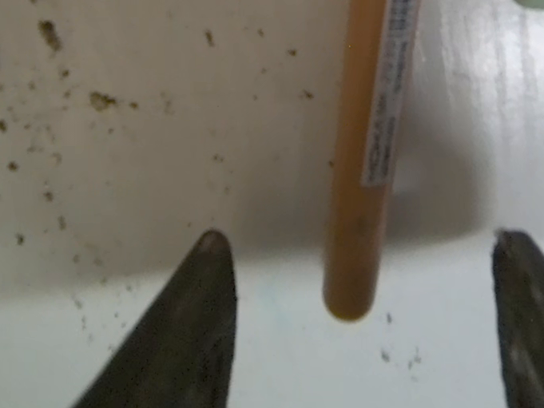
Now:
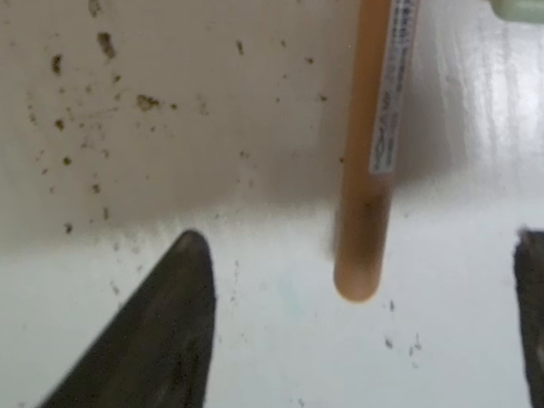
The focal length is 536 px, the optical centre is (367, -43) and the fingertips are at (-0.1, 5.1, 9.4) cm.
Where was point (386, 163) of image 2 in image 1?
[381, 174]
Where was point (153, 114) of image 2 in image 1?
[110, 114]
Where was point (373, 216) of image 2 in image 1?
[366, 227]
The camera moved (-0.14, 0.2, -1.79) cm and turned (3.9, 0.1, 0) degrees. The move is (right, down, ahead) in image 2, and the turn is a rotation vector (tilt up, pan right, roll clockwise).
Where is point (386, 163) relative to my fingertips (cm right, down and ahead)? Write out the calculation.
In image 1: (381, 174)
Lens distortion: small
Without the rotation = (381, 174) rotated by (-3.9, -0.1, 0) degrees = (380, 218)
Disparity in y = 218 - 163 = 55 px
Pixels from centre = 218 - (-43) = 261 px
Depth = (focal length × move down - pixels from centre × move ahead) / disparity = (536 × 0.2 - 261 × (-1.79)) / 55 = (107.2 - (-467.19)) / 55 = 574.39 / 55 = 10.4 cm
Right of the camera ≈ 0.4 cm
Down from the camera ≈ 3.8 cm
From the fingertips = (right, down, depth) - fingertips = (0.4, 3.8, 10.4) - (-0.1, 5.1, 9.4) = (0.5, -1.3, 1.0) cm
Between the fingers? maybe
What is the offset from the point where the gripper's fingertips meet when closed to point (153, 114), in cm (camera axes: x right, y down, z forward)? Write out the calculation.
In image 1: (110, 114)
Lens distortion: small
Without the rotation = (110, 114) rotated by (-3.9, -0.1, 0) degrees = (103, 155)
Disparity in x = 103 - 153 = -50 px
Pixels from centre = 103 - 367 = -264 px
Depth = (focal length × move right - pixels from centre × move ahead) / disparity = (536 × (-0.14) - (-264) × (-1.79)) / (-50) = (-75.04 - 472.56) / (-50) = -547.6 / (-50) = 11.0 cm
Right of the camera ≈ -4.4 cm
Down from the camera ≈ 3.0 cm
From the fingertips = (right, down, depth) - fingertips = (-4.4, 3.0, 11.0) - (-0.1, 5.1, 9.4) = (-4.3, -2.1, 1.6) cm
Between the fingers? no
